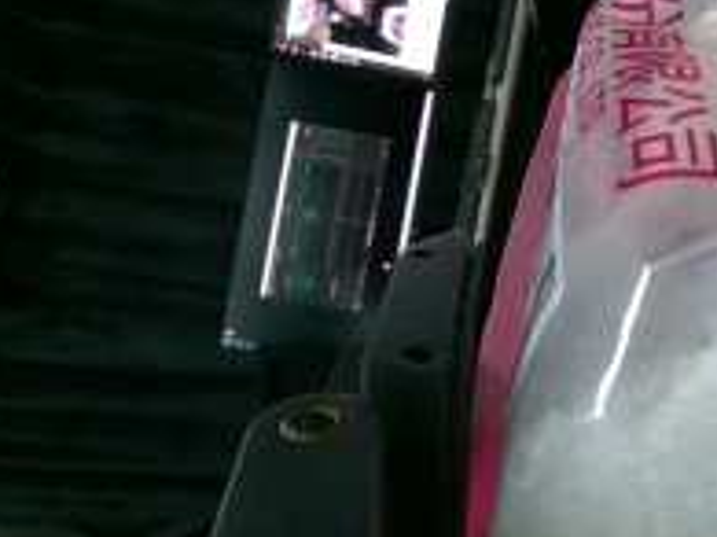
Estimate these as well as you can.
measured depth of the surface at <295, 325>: 1.84 metres
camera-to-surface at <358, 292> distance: 1.81 metres
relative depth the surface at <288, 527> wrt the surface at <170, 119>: -2.23 metres
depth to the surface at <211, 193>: 2.29 metres
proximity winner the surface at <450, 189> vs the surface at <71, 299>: The surface at <450, 189>
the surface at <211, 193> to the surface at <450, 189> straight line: 0.76 metres
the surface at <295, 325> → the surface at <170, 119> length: 0.77 metres
